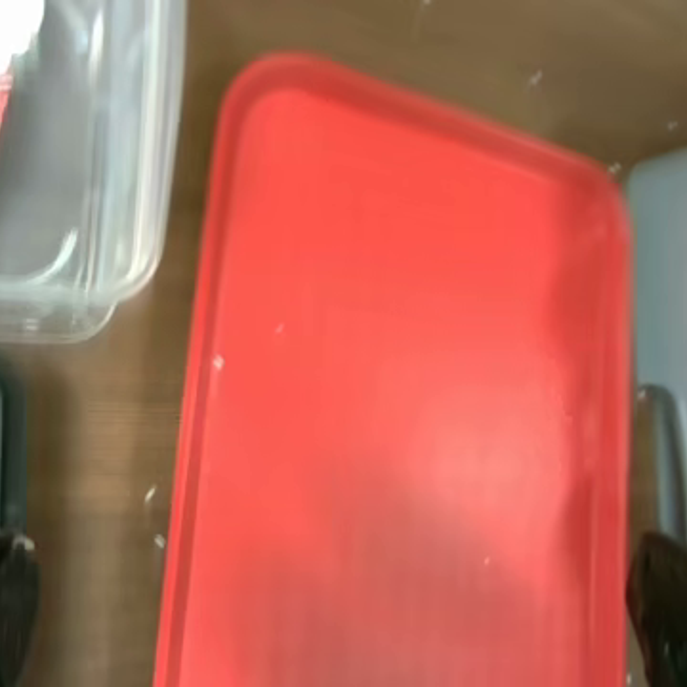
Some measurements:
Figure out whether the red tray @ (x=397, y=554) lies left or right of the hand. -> Should be right.
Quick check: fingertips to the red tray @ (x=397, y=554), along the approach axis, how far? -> Estimated 18.6 cm.
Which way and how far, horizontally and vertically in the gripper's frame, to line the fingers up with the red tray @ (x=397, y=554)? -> Move 3.6 cm to the right and 18.2 cm down.
